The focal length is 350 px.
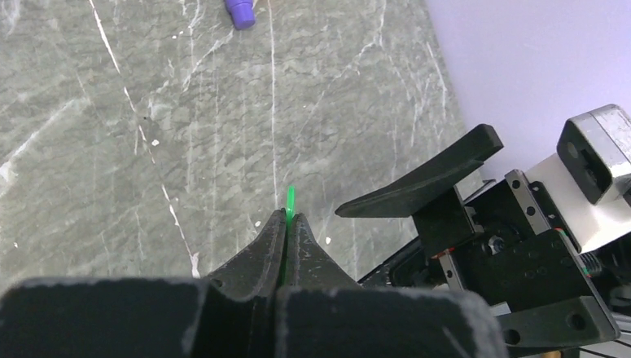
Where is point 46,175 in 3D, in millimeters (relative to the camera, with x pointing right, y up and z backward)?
(-232, 3, -293)

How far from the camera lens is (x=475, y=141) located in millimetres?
242

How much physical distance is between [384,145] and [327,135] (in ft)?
0.38

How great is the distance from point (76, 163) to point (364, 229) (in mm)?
361

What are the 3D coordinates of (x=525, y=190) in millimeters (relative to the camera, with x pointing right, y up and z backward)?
(133, -7, -225)

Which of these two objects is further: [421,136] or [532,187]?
[421,136]

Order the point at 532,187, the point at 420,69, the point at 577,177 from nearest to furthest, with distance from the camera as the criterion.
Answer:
the point at 577,177 → the point at 532,187 → the point at 420,69

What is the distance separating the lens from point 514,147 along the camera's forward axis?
0.70 metres

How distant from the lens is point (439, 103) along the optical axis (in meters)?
0.67

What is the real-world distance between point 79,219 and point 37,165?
0.06m

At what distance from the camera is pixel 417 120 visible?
62.6 cm

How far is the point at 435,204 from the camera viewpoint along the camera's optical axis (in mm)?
280

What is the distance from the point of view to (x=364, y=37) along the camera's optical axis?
0.57m

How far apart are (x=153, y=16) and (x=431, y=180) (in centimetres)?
33.0

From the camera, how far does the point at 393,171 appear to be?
1.867 feet

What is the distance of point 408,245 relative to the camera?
0.56 metres

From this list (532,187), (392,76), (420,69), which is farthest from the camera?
(420,69)

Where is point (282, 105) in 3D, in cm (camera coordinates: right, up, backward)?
(-4.3, 9.5, -45.3)

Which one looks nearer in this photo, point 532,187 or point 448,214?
point 532,187

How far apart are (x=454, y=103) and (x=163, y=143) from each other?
0.57 m

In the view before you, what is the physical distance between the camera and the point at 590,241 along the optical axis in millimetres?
202

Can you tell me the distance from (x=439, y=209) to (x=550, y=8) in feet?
1.73

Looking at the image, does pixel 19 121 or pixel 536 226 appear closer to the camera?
pixel 536 226
